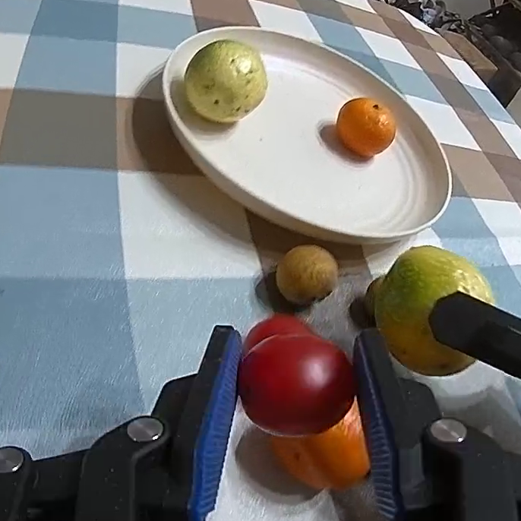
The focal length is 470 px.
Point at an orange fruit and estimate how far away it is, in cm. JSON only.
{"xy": [322, 459], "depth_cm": 15.0}
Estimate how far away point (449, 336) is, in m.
0.15
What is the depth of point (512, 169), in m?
0.43
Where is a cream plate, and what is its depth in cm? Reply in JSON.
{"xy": [310, 184], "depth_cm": 27.9}
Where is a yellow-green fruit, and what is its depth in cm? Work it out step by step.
Location: (227, 80)
Edge pixels: (217, 124), (233, 40)
Span in the image = sqrt((233 - 217)**2 + (124 - 40)**2) = 86 px
Actual span ~ 4.9 cm
Distance from the camera = focal length * actual span / span in the image = 470 * 4.9 / 86 = 26.8 cm
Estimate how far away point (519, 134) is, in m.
0.51
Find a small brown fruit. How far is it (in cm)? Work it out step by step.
Location: (305, 273)
Edge pixels: (279, 294), (333, 256)
Span in the image = sqrt((333 - 279)**2 + (294 - 256)**2) = 66 px
Actual span ~ 3.0 cm
Distance from the camera = focal length * actual span / span in the image = 470 * 3.0 / 66 = 21.4 cm
